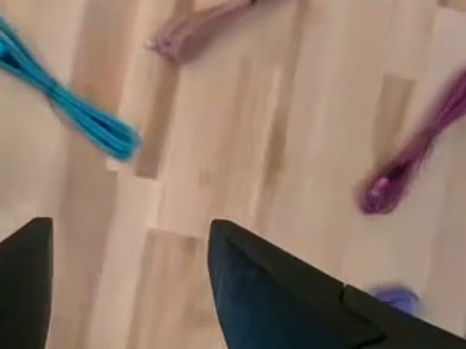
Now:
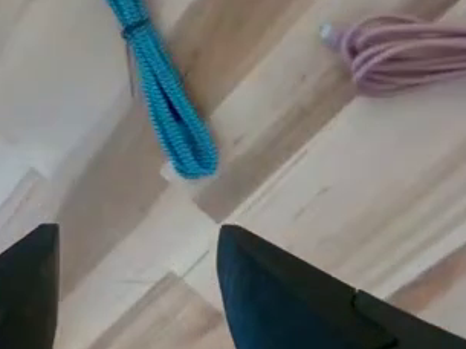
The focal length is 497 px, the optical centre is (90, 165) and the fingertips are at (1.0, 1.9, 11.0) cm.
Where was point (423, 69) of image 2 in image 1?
[204, 34]
